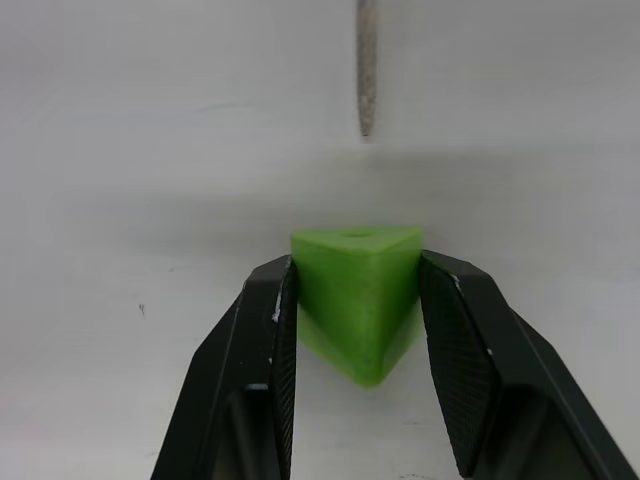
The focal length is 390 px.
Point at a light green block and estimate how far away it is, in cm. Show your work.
Location: (357, 291)
Opposite edges: (357, 228), (361, 385)
Span in pixels = sqrt((361 - 357)**2 + (385 - 228)**2) = 157 px
True span ~ 3.5 cm
Depth = focal length * true span / span in pixels = 390 * 3.5 / 157 = 8.7 cm
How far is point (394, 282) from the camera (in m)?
0.084
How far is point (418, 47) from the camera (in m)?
0.088
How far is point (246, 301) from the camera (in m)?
0.072
